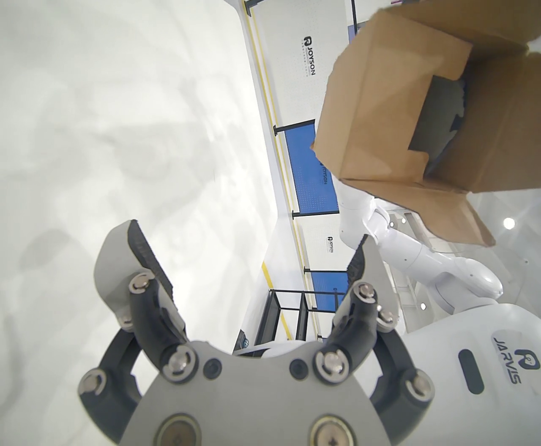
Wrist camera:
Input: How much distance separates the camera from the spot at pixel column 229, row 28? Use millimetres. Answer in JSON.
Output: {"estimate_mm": 420}
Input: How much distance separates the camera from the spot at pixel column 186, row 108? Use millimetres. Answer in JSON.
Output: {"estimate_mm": 285}
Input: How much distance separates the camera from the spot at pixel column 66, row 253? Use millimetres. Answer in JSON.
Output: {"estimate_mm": 143}
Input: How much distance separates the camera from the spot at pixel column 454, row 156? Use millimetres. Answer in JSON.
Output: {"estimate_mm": 121}
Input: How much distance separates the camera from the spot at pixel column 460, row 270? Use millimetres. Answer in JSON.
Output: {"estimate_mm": 458}
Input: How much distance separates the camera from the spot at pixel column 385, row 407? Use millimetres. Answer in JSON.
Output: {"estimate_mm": 56}
